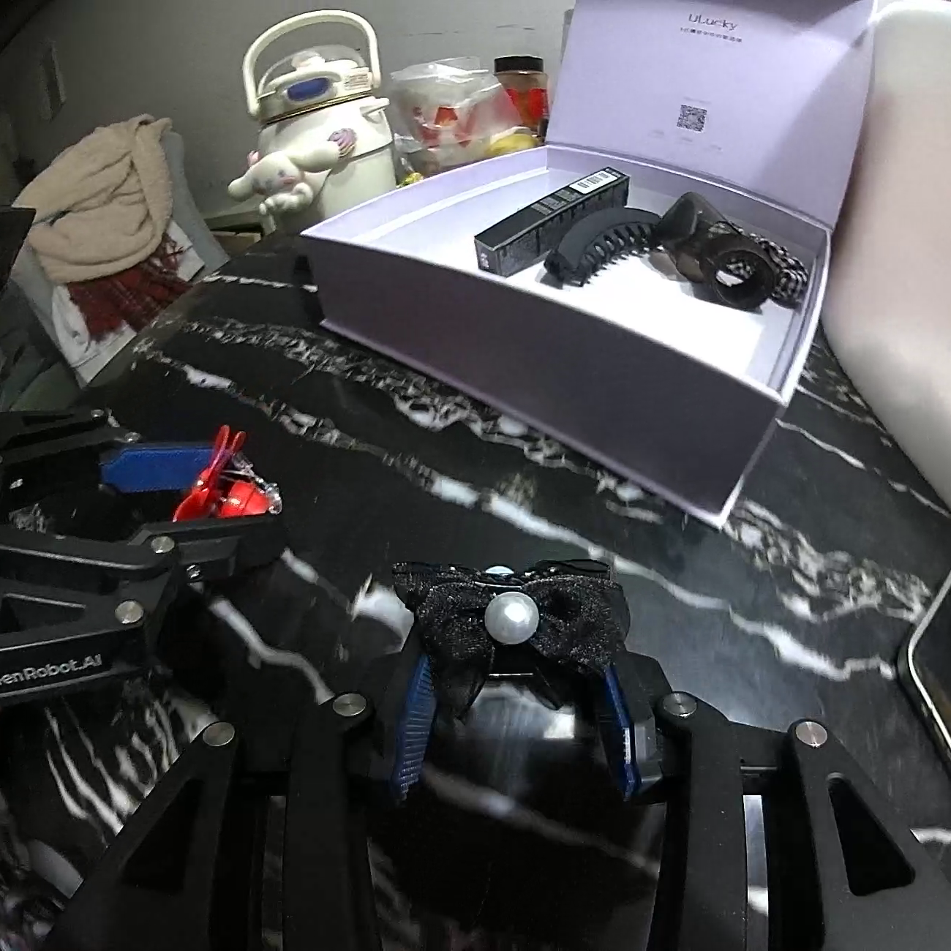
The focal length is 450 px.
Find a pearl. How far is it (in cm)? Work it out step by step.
Location: (513, 615)
Endpoints: (484, 618), (539, 618)
Apparent size = 539 - 484 = 55 px
True size ≈ 1.2 cm
Depth = focal length · true size / apparent size = 450 · 1.2 / 55 = 9.8 cm
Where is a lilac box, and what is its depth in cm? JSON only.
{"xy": [663, 384], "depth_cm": 12.3}
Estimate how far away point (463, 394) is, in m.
0.187
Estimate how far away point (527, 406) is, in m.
0.170
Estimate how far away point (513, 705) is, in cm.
11.7
